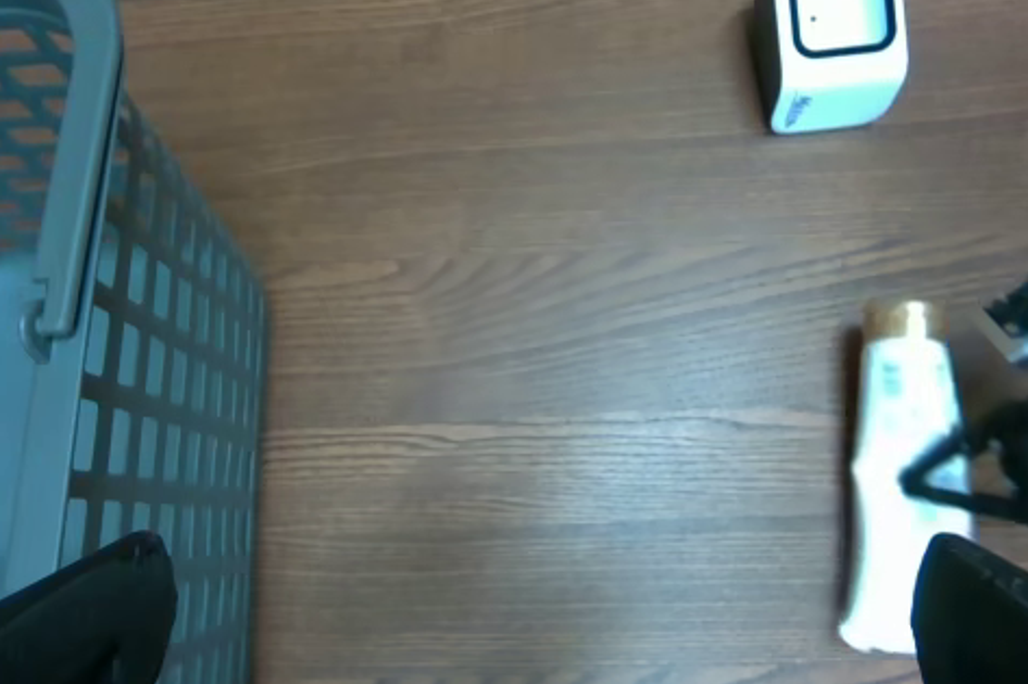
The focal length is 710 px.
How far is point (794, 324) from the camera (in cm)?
50.1
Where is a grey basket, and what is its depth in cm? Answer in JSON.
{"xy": [53, 318], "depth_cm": 22.7}
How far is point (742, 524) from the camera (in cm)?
46.7
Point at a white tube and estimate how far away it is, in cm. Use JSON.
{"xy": [907, 420], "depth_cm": 43.3}
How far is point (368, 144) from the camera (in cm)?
55.4
